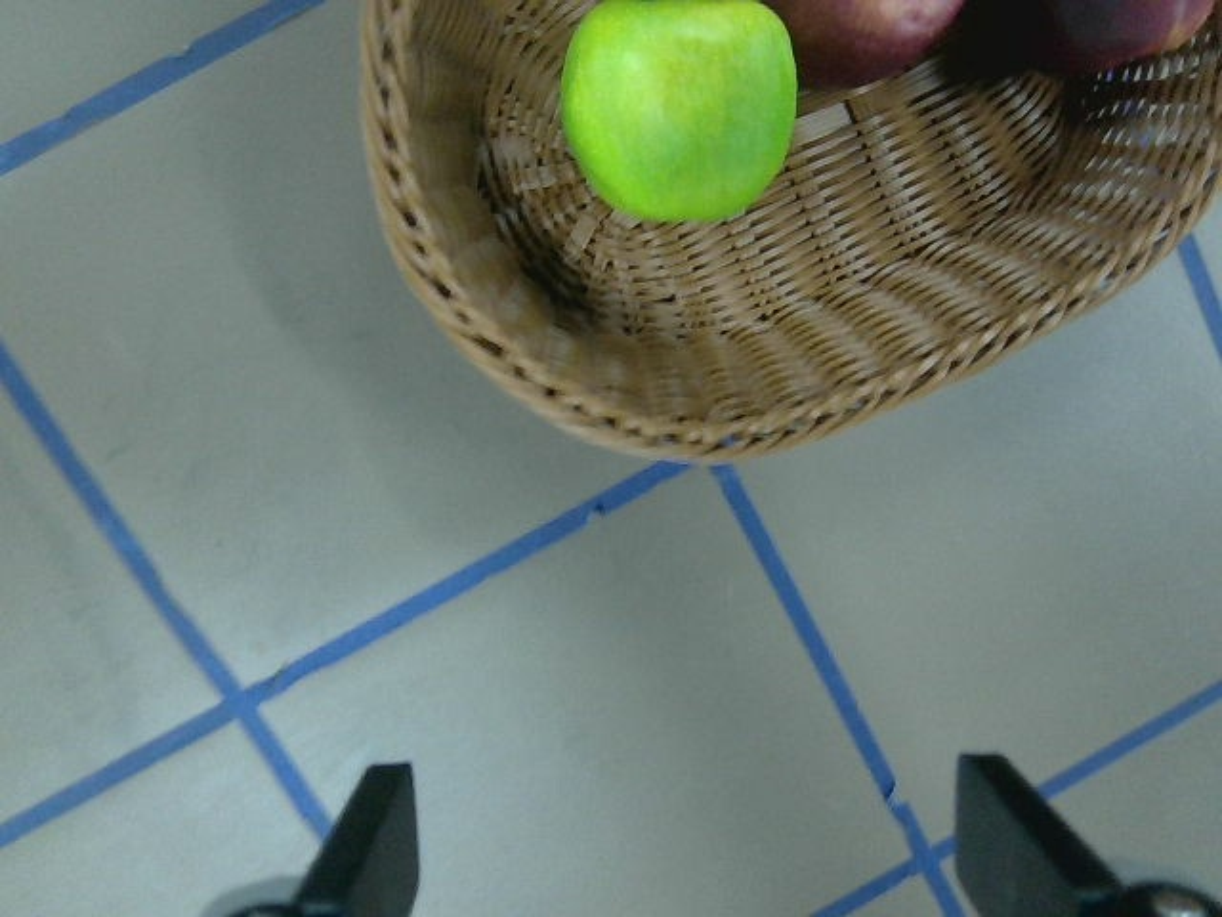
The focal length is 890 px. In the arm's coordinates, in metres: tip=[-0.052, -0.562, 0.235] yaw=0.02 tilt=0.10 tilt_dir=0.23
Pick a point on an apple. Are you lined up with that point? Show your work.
Apple: pixel (676, 86)
Where the gripper would land: (589, 541)
Error right in the image ≈ 0.020 m
Error up in the image ≈ 0.155 m
Image right, in the arm's axes = (cos(yaw), sin(yaw)) = (cos(0.02), sin(0.02)) = (1.000, 0.020)
Image up, in the arm's axes = (-sin(yaw), cos(yaw)) = (-0.020, 1.000)
Move = error right * image right + error up * image up = 0.020 * (1.000, 0.020) + 0.155 * (-0.020, 1.000) = (0.017, 0.155) m
Target = tip + move = (-0.052, -0.562) + (0.017, 0.155) = (-0.035, -0.407) m
Distance to move = sqrt(0.017^2 + 0.155^2) = 0.156 m
Lined up (within 0.02 m)? 0.156 >= 0.02, so no
